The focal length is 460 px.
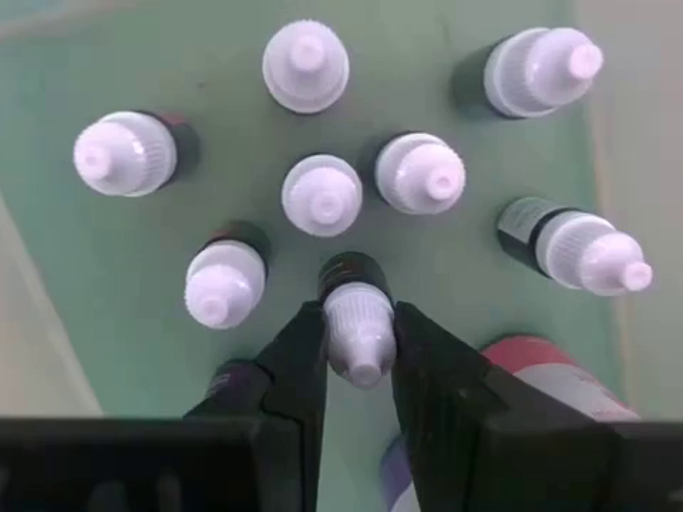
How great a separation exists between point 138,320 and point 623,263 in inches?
5.07

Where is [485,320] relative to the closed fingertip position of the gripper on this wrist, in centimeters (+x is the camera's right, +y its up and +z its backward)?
(4.0, -0.1, -3.6)

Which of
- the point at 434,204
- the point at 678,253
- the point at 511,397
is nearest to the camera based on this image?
the point at 511,397

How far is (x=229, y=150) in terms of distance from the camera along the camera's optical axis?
12.8 centimetres

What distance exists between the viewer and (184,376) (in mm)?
144

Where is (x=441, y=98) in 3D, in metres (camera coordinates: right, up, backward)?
(0.027, 0.043, -0.128)

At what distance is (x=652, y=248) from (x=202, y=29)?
0.472 ft

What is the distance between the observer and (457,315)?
5.70 inches

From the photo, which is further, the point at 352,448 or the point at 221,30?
the point at 352,448

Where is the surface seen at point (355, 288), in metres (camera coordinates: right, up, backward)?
(0.003, -0.007, -0.101)

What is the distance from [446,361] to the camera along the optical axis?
0.256ft

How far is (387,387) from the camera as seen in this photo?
0.150 m

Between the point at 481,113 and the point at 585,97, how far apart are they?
29 millimetres

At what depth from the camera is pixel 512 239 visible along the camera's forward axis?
0.129m

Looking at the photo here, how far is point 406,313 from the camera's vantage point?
10.0 cm

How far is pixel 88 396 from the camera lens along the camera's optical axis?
14.4 cm

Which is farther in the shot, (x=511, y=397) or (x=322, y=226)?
(x=322, y=226)

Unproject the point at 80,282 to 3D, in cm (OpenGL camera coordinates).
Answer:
(-7.8, -0.8, -13.4)

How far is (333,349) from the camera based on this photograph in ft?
0.302

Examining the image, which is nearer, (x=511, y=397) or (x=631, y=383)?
(x=511, y=397)

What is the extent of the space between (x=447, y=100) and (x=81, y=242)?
4.41 inches

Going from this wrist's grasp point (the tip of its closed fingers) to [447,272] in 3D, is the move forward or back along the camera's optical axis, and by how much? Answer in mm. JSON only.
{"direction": "forward", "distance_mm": 31}

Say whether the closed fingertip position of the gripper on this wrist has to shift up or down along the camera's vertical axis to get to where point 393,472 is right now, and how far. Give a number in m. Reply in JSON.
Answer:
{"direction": "down", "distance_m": 0.050}

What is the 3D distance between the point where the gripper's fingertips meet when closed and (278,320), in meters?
0.040

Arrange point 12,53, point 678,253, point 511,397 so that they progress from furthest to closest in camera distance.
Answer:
point 678,253, point 12,53, point 511,397

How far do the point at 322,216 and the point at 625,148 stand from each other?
0.096m

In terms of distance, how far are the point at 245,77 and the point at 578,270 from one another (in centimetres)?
9.6
